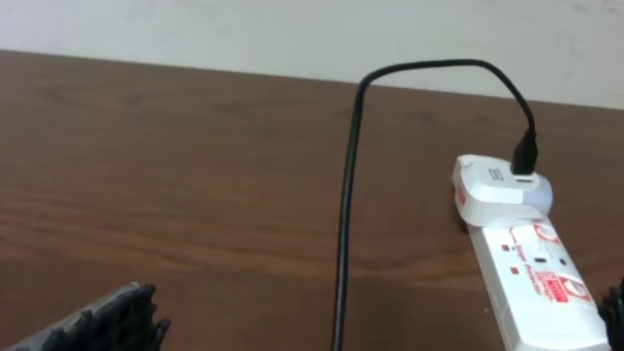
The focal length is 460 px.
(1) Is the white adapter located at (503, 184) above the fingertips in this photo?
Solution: Yes.
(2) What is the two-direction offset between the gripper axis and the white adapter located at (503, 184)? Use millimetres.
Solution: The sideways and vertical offset from the gripper's axis to the white adapter located at (503, 184) is 95 mm right and 87 mm down.
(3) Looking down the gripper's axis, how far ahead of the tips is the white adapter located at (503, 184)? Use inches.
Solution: 8.9 in or so.
